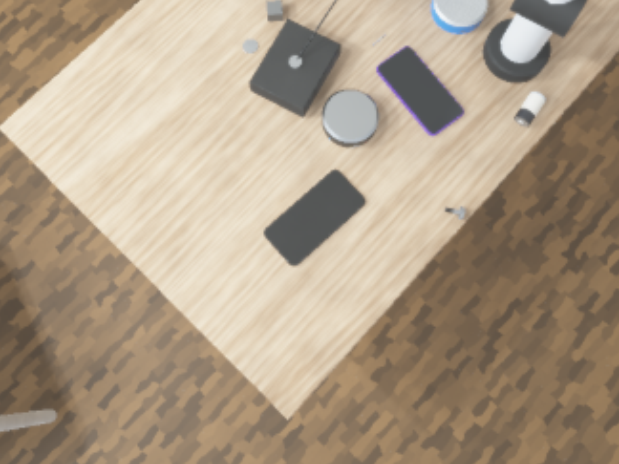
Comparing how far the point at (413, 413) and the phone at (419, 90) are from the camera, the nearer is the phone at (419, 90).
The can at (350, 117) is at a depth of 1105 millimetres.
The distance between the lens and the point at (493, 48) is 1127 millimetres.
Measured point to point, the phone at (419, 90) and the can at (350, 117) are 123 millimetres apart.
